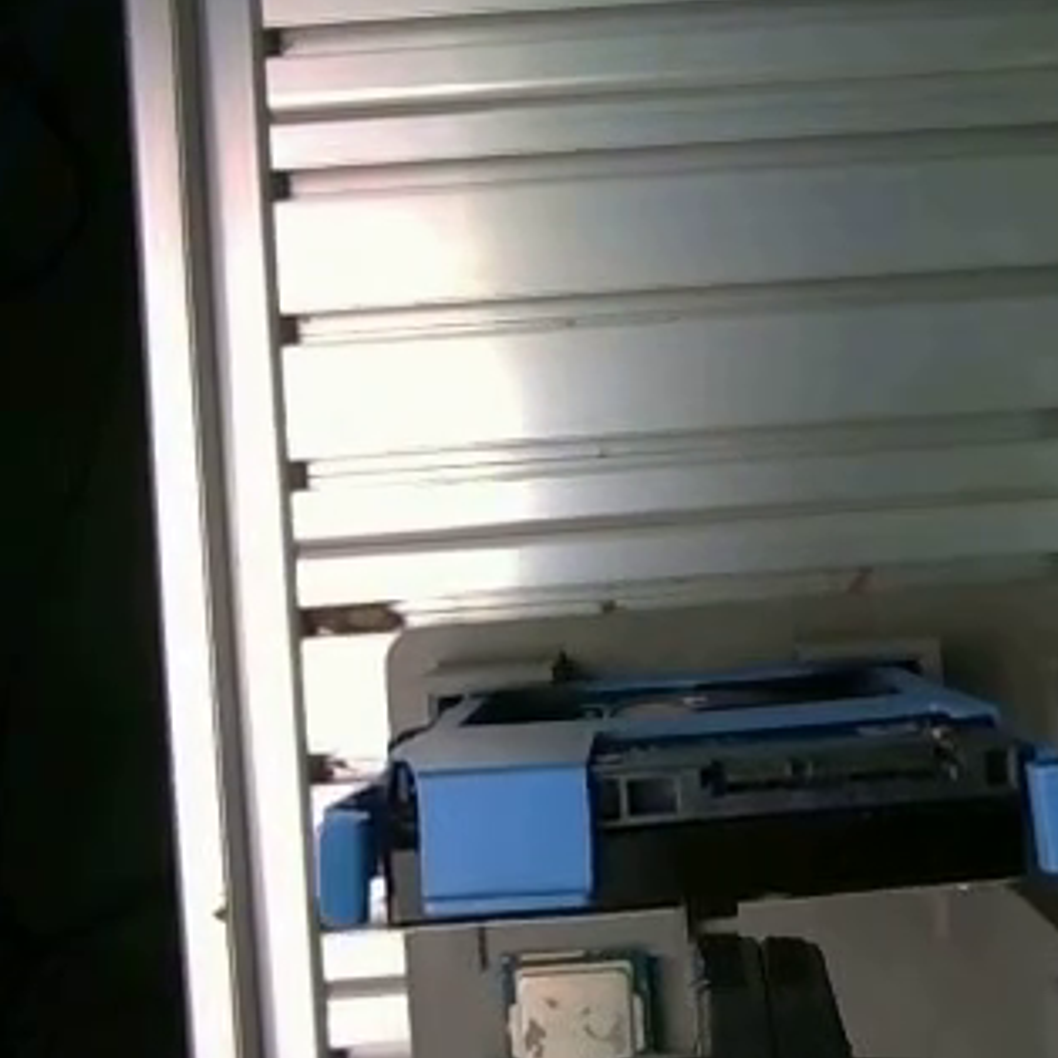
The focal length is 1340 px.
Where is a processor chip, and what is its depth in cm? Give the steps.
Pixel: (574, 1005)
Opposite edges: (510, 1025), (645, 1025)
Apparent size = 645 - 510 = 135 px
True size: about 3.4 cm
Depth = focal length * true size / apparent size = 1340 * 3.4 / 135 = 33.7 cm
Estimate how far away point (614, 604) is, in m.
0.364
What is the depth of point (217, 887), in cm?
35.6
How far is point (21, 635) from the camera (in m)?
1.172
